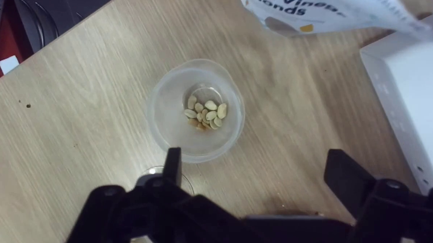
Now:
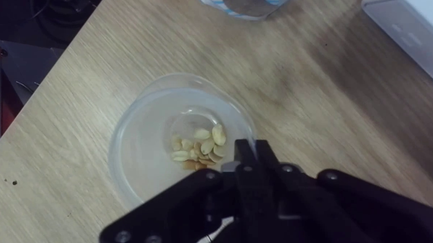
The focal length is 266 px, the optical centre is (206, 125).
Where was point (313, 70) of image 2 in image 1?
[309, 86]
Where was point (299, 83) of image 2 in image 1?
[297, 93]
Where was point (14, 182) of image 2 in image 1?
[28, 105]
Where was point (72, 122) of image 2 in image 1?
[98, 69]
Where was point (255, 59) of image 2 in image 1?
[269, 64]
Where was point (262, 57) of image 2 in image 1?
[276, 64]
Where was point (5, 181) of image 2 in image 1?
[19, 102]
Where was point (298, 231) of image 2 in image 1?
on the gripper
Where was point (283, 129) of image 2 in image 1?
[273, 123]
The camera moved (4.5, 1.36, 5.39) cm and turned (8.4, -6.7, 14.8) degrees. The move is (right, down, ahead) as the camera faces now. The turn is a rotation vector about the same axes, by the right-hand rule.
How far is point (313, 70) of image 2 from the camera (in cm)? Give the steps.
Match in image 1: (309, 86)
Lens distortion: small
With the camera's turn undone = (309, 86) rotated by (-8.4, 6.7, -14.8) degrees = (335, 94)
Disparity in y = 94 - 70 = 24 px
Pixels from centre = 94 - 125 = -31 px
Depth = (focal length * move down - pixels from centre * move ahead) / disparity = (266 * 1.36 - (-31) * 5.39) / 24 = (361.76 - (-167.09)) / 24 = 528.85 / 24 = 22.0 cm
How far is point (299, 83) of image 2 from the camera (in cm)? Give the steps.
Match in image 1: (297, 93)
Lens distortion: small
With the camera's turn undone = (297, 93) rotated by (-8.4, 6.7, -14.8) degrees = (325, 104)
Disparity in x = 325 - 299 = 26 px
Pixels from centre = 325 - 206 = 119 px
Depth = (focal length * move right - pixels from centre * move ahead) / disparity = (266 * 4.5 - 119 * 5.39) / 26 = (1197 - 641.41) / 26 = 555.59 / 26 = 21.4 cm
